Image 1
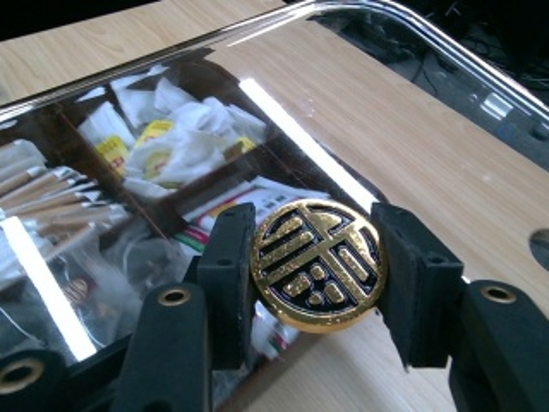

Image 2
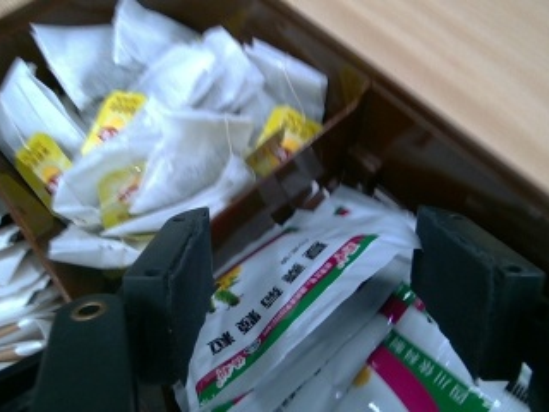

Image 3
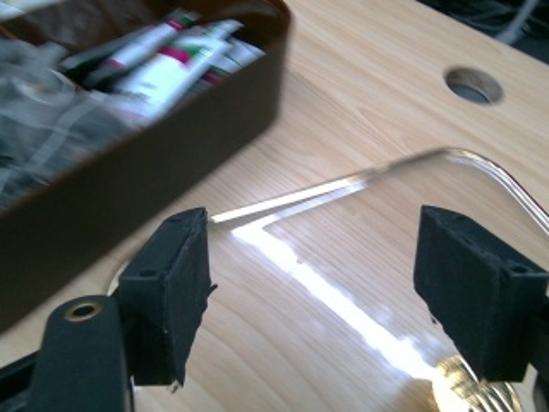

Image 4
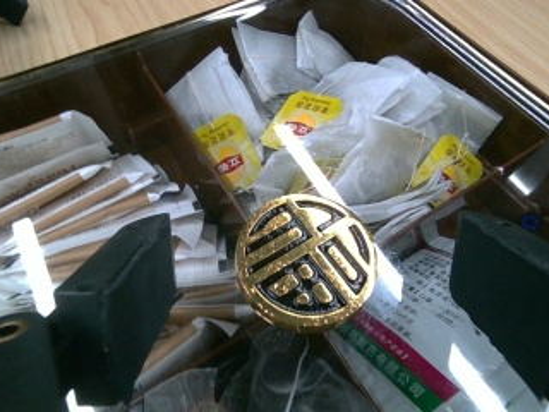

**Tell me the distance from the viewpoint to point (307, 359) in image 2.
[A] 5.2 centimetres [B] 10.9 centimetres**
B

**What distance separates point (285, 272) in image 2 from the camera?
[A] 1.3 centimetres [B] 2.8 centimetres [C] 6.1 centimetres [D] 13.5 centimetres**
D

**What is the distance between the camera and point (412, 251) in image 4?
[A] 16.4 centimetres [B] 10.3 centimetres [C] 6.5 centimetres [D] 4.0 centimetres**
A

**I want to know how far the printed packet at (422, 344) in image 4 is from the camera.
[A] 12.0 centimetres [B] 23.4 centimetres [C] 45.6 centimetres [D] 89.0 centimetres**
A

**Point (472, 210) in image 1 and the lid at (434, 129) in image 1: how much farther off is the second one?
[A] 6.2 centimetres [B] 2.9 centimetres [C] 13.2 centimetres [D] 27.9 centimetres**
A

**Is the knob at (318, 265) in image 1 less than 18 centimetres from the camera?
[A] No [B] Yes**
B

